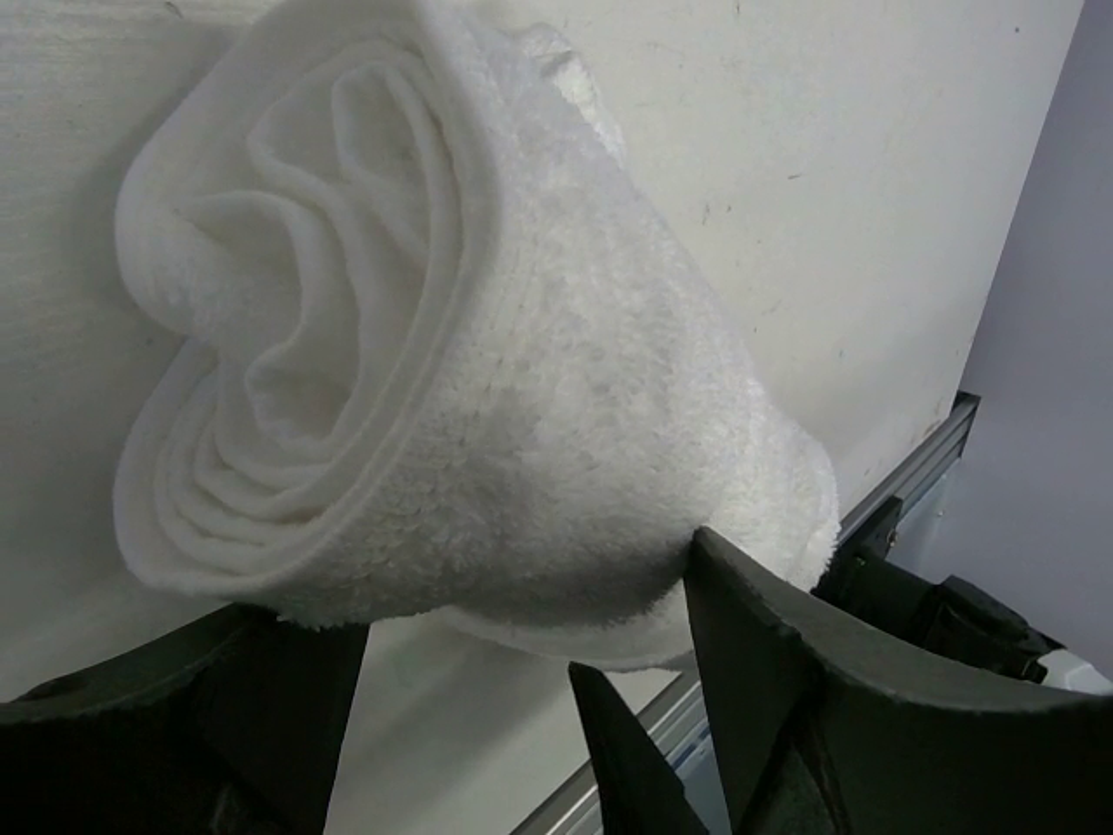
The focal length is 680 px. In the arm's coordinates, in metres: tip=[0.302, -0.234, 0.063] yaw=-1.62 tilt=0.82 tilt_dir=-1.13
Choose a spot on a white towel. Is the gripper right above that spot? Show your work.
White towel: pixel (461, 390)
Where the gripper would land: (530, 535)
Gap right in the image ≈ -0.034 m
Gap up in the image ≈ 0.055 m
Image right, in the arm's axes = (cos(yaw), sin(yaw)) = (cos(-1.62), sin(-1.62)) = (-0.049, -0.999)
Image up, in the arm's axes = (-sin(yaw), cos(yaw)) = (0.999, -0.049)
Move = gap right × image right + gap up × image up = -0.034 × (-0.049, -0.999) + 0.055 × (0.999, -0.049) = (0.057, 0.031) m
New position = tip + move = (0.302, -0.234) + (0.057, 0.031) = (0.359, -0.203) m
Length of the move = √(0.057² + 0.031²) = 0.065 m
Lined up (within 0.02 m)? 0.065 ≥ 0.02, so no
